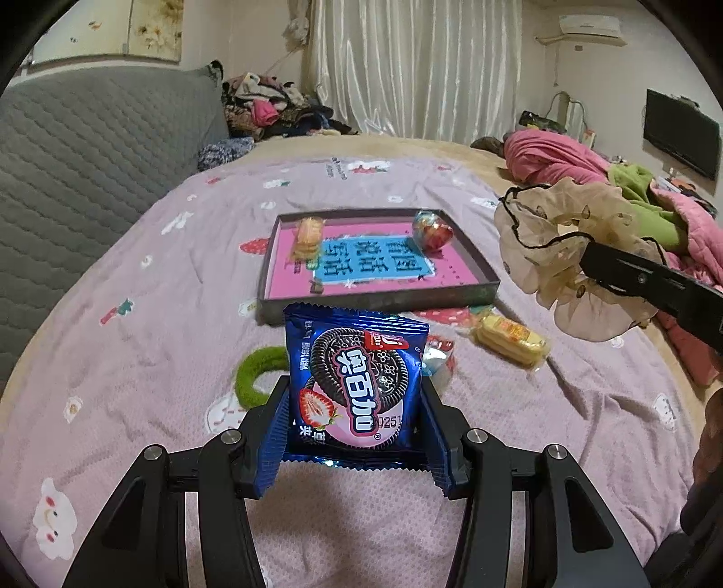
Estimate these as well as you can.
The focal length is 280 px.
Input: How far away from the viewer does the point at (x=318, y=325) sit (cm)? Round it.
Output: about 12 cm
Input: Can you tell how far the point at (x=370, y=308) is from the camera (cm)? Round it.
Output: about 32 cm
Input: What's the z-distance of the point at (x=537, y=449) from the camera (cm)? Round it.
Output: about 18 cm
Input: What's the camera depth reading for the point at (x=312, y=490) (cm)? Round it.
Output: about 17 cm
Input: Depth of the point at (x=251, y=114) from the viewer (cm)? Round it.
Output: about 133 cm
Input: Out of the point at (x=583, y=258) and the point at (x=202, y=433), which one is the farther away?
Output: the point at (x=202, y=433)
